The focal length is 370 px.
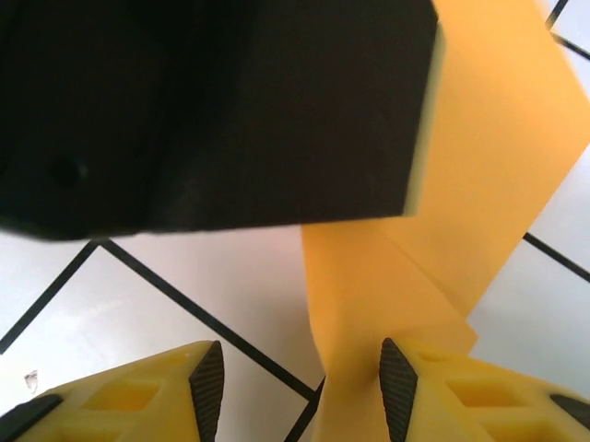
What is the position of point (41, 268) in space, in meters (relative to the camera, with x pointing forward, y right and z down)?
(0.132, -0.093, 0.016)

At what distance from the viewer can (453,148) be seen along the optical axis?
142mm

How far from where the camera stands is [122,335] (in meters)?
0.129

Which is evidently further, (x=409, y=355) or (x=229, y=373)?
(x=229, y=373)

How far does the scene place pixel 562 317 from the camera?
0.142 metres

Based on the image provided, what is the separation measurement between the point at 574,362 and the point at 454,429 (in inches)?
4.71

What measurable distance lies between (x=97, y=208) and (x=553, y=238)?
0.172m

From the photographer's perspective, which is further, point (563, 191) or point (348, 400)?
point (563, 191)

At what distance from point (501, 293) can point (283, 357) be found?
0.089 m

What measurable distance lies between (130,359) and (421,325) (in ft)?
0.330

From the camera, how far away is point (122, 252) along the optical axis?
13.6 cm

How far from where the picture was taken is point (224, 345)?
13.0 centimetres

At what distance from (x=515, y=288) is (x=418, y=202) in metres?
0.054

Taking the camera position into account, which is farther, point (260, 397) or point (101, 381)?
point (260, 397)

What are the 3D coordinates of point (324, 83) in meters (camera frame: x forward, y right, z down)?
(0.041, 0.003, -0.016)

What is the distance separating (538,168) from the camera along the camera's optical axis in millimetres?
143

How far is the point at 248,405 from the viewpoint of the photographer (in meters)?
0.126

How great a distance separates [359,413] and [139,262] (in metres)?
0.093

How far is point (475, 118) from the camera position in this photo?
144 mm

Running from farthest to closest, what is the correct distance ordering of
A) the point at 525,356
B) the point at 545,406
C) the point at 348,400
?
1. the point at 525,356
2. the point at 348,400
3. the point at 545,406

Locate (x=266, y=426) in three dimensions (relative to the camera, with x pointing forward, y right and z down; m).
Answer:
(0.125, -0.010, 0.070)

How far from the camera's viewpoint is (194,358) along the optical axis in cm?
7.8

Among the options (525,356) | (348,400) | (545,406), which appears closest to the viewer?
(545,406)
